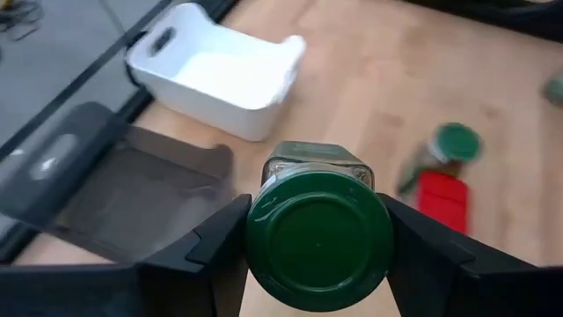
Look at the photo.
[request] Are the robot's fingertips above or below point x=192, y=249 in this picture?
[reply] Above.
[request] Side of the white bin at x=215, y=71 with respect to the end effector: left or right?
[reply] left
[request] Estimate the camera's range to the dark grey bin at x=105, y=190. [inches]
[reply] 13.8
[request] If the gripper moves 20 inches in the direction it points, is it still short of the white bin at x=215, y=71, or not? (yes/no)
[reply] No.
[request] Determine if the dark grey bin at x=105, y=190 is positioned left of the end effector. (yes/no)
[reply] Yes.
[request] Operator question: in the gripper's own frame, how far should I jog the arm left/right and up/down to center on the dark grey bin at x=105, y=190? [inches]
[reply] left by 9.1, down by 3.9
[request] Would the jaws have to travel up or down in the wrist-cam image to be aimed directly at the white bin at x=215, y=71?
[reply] up
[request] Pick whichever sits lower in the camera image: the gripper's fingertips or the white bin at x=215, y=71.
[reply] The gripper's fingertips.
